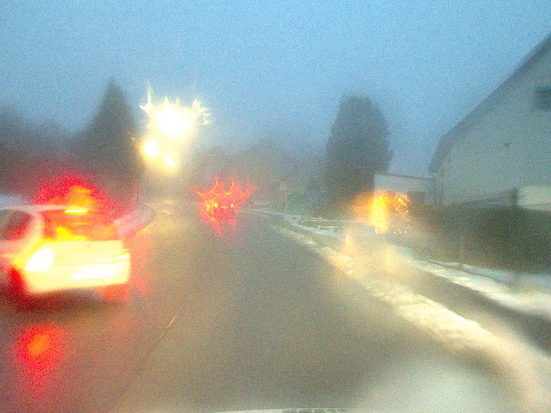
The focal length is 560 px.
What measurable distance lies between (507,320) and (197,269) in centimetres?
734

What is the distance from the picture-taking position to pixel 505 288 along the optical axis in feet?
31.6

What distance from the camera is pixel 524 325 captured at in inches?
269

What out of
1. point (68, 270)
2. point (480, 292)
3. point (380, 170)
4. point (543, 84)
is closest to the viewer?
point (68, 270)

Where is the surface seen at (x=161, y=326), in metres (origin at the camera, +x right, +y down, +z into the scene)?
(-1.45, 1.45, 7.14)

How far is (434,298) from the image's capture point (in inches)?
337

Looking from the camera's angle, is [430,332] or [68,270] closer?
[430,332]

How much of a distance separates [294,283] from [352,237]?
1251cm

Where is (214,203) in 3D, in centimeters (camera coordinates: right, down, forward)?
(-483, -19, 4396)

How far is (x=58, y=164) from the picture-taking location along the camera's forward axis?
937 inches

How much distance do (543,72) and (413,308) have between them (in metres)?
18.5

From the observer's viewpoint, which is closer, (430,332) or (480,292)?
(430,332)

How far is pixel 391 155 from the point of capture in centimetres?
3897

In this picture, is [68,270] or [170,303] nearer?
[68,270]

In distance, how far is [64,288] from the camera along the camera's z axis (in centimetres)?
765

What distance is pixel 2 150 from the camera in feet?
68.3

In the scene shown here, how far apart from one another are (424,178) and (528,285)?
24.5 meters

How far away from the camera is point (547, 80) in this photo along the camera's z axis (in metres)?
22.6

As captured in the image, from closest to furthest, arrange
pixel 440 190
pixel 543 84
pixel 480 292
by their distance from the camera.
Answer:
pixel 480 292, pixel 543 84, pixel 440 190

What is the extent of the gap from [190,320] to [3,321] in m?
2.63

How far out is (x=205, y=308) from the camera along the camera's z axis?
834cm

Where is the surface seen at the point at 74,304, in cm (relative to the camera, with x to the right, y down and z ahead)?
(-276, 128, 779)

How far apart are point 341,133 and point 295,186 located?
101 feet
